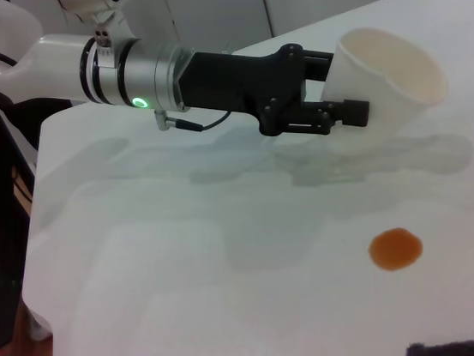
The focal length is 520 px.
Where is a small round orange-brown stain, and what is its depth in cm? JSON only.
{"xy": [396, 248], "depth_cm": 33.3}
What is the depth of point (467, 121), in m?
0.446
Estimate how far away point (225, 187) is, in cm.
44.4
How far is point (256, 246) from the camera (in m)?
0.366
